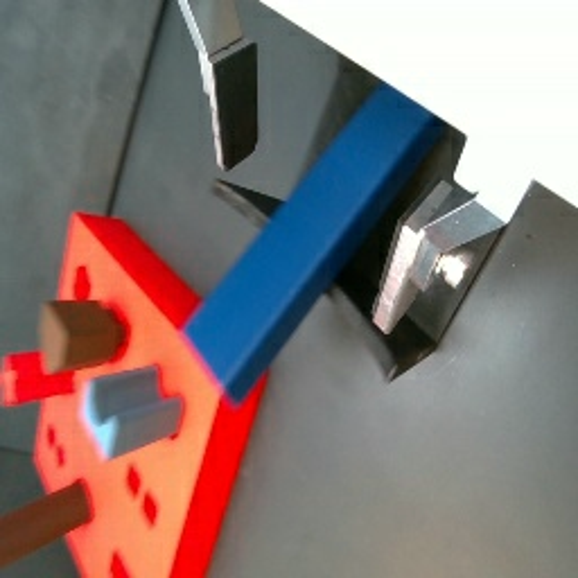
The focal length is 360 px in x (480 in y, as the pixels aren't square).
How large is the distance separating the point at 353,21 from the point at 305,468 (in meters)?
0.220

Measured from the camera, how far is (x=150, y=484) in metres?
0.271

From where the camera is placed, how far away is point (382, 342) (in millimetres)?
148

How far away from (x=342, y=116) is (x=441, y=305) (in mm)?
106

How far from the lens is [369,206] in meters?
0.162

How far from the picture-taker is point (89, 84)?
341 millimetres

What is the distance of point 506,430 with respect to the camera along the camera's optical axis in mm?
178

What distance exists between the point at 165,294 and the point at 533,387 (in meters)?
0.248

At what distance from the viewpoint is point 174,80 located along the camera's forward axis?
12.88 inches

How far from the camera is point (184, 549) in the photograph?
26.2 centimetres

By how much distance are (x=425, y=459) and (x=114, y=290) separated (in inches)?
10.05

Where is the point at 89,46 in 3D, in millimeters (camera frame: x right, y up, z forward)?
(-182, 173, 330)

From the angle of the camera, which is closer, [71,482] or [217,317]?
[217,317]

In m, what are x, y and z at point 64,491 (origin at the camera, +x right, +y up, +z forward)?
(-0.200, -0.138, 0.321)

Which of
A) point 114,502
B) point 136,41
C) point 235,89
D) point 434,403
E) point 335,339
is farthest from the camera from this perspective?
point 136,41

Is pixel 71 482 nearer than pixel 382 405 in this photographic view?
No

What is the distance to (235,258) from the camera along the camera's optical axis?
0.933ft

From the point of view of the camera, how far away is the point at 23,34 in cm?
32.1

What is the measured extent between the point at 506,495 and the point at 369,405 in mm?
78

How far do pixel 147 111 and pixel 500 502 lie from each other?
1.215 ft

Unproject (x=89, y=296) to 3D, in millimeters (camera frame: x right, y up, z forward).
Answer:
(-195, -4, 354)

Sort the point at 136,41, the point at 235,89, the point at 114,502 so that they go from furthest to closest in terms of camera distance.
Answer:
1. the point at 136,41
2. the point at 114,502
3. the point at 235,89

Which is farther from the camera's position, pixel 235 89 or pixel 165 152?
pixel 165 152
